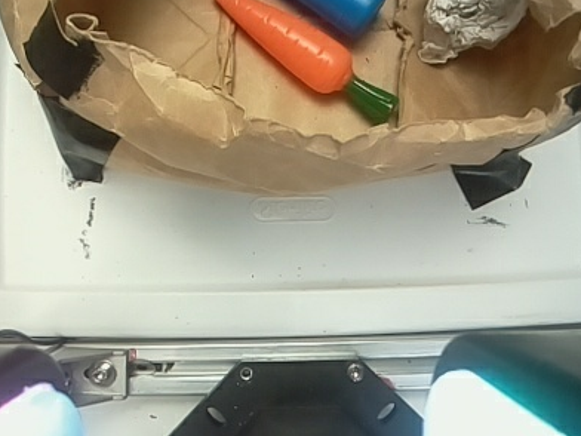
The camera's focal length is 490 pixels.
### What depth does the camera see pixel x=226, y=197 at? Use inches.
11 in

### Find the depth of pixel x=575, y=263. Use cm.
30 cm

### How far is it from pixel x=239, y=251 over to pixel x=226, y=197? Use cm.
3 cm

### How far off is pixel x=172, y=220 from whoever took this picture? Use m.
0.28 m

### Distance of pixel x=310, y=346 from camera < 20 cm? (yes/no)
no

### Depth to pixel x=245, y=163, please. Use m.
0.18 m

